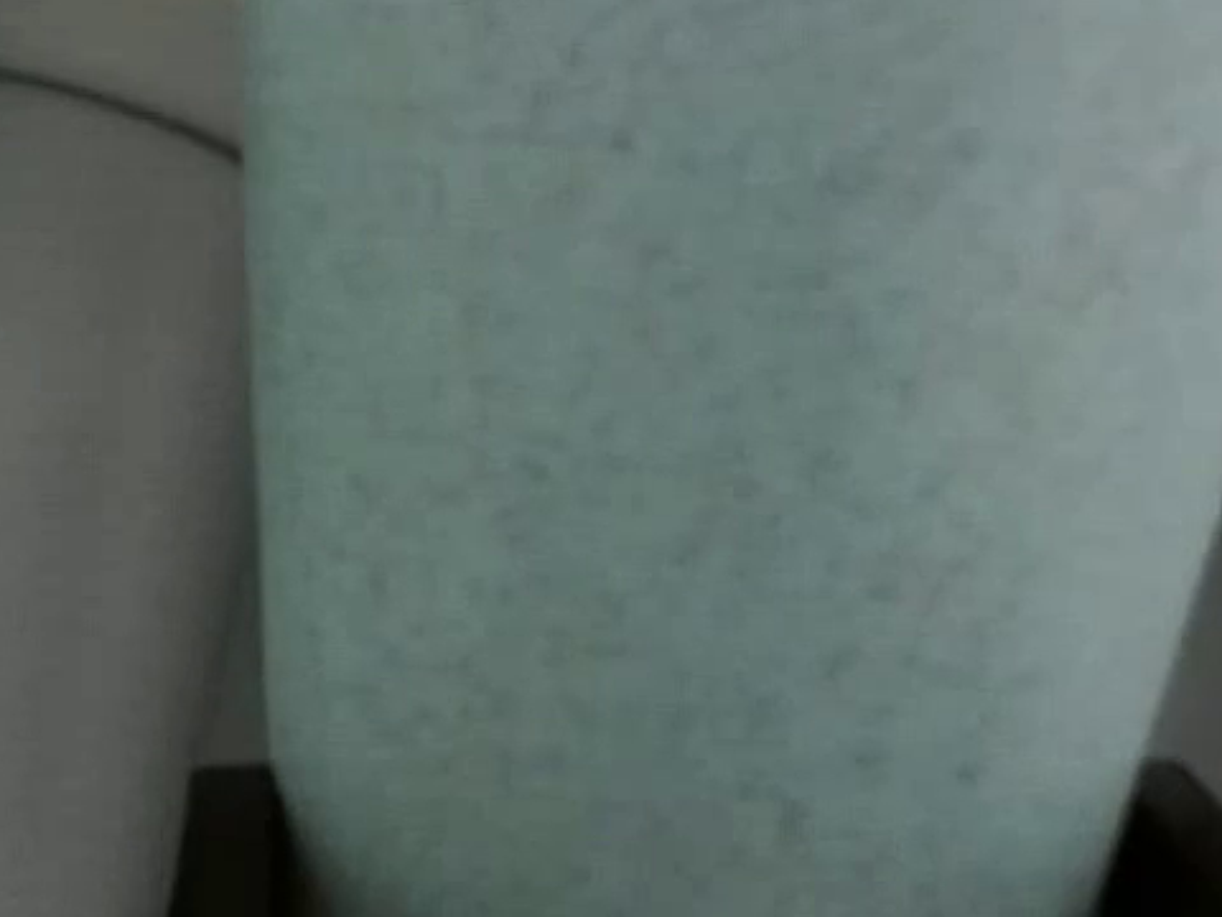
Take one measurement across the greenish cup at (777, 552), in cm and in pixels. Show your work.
Actual size ≈ 6.7 cm
Endpoints: (261, 537), (1202, 565)
Apparent size = √((1202 − 261)² + (565 − 537)²) = 941 px
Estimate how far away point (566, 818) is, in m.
0.130
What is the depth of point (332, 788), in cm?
14.1
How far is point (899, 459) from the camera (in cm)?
11.7
